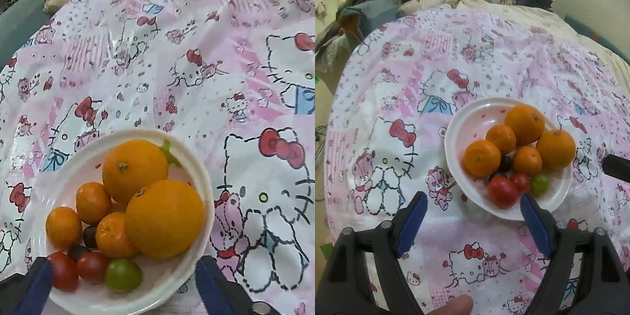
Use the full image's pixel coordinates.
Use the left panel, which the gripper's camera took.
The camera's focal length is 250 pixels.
Input: Can you tell how far the green grape located at column 124, row 278 is from the camera?
Output: 182 mm
Input: Between point column 81, row 30 and point column 215, row 202, which is nearer the lens?
Output: point column 215, row 202
Input: Where along the depth axis is the white plate located at column 197, row 170, counting from the camera?
Output: 213 mm
Input: In three-dimensional space, how far apart are the green grape located at column 124, row 278 and the white plate located at column 197, row 170?
Output: 111 mm
Input: what's the real distance point column 48, row 91 to point column 81, row 30
Output: 180 mm
Input: I want to know how far point column 239, row 7 is from the camera.
Output: 314 mm
